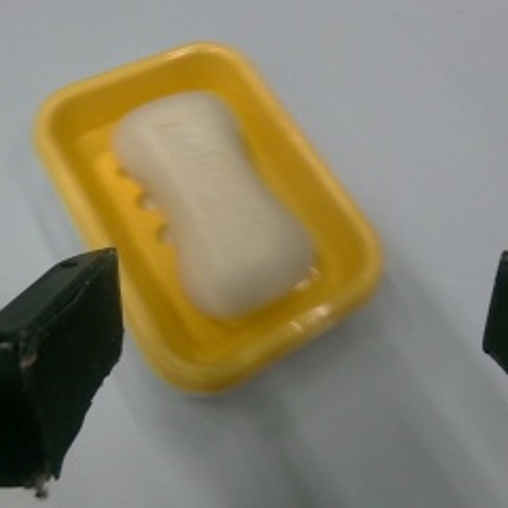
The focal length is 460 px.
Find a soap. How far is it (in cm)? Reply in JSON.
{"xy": [219, 216], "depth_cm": 16.0}
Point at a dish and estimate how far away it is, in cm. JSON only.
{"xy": [339, 286], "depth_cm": 17.1}
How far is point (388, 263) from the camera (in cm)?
21.0
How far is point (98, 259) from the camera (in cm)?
7.9
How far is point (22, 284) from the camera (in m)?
0.184
